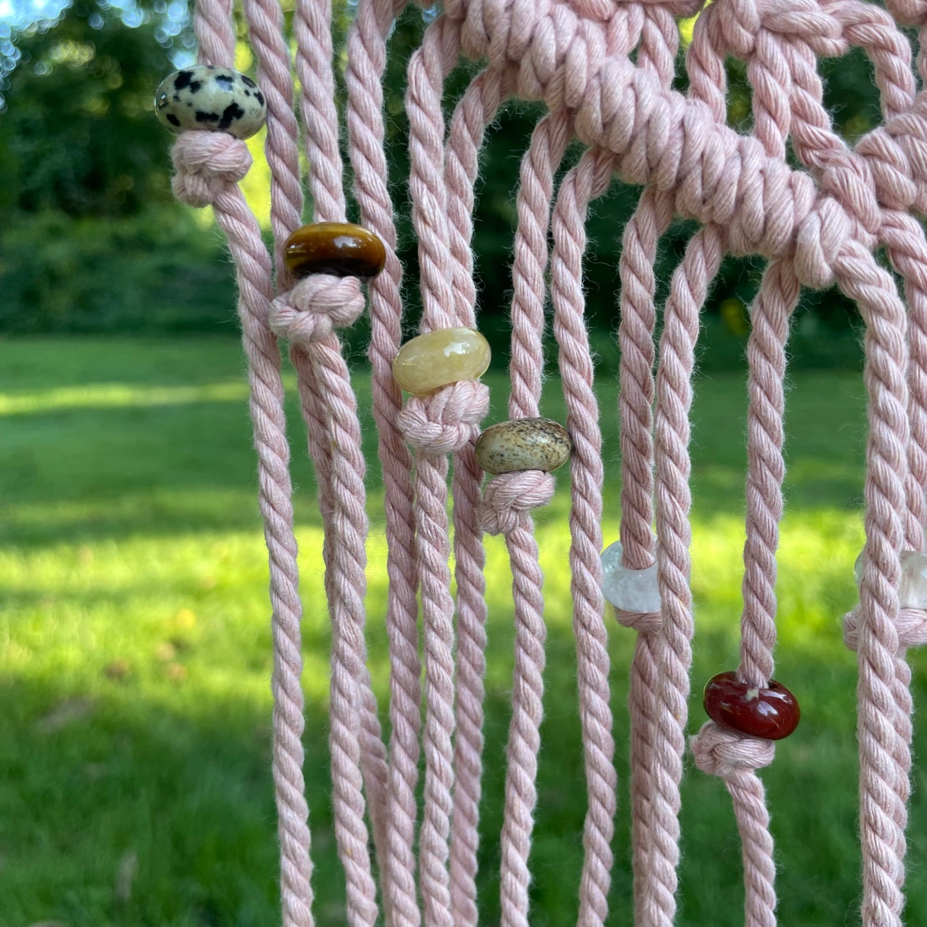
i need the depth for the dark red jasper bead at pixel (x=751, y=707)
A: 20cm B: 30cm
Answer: A
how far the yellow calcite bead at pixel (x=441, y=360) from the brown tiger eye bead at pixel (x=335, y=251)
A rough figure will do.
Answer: 2cm
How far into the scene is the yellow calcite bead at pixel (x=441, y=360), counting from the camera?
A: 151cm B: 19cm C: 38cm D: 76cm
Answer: B
